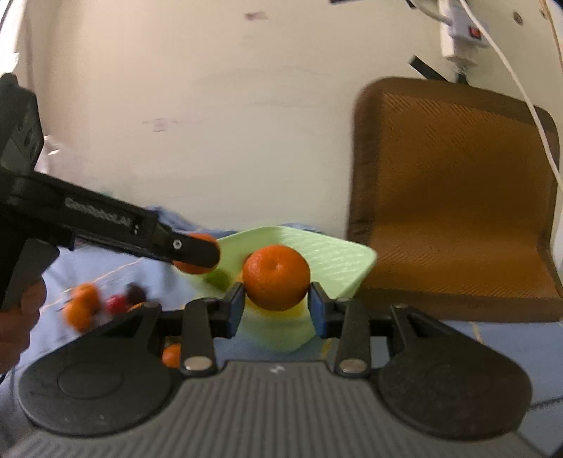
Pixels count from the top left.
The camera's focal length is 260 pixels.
Q1. Compute the depth of the surface at column 128, row 364 in camera coordinates. Say it as you would aloud.
A1. Five centimetres.

Q2. In this photo, does the surface at column 399, row 289 lie less than 10 centimetres from the point the shot was taken from? True or false?
A2. False.

Q3. What depth does the camera see the surface at column 186, row 16 at? Say it as you would aloud.
A3. Thirty-four centimetres.

Q4. Which of the surface at column 252, row 133 and the surface at column 363, row 159 is at the front, depth-wise?
A4. The surface at column 363, row 159.

